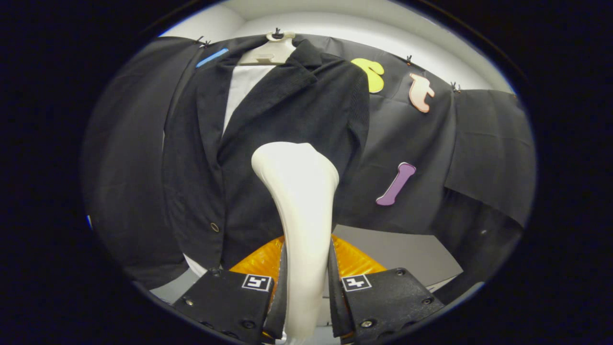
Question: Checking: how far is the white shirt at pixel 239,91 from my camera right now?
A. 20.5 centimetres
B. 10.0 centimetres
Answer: A

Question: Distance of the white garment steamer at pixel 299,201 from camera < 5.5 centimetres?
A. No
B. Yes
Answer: A

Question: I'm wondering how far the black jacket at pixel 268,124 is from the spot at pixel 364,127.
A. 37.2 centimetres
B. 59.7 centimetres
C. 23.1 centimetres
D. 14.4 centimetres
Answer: D

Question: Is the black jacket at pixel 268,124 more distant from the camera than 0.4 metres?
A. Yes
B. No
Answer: B

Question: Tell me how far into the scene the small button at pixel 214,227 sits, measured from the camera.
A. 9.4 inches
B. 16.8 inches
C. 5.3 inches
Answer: A

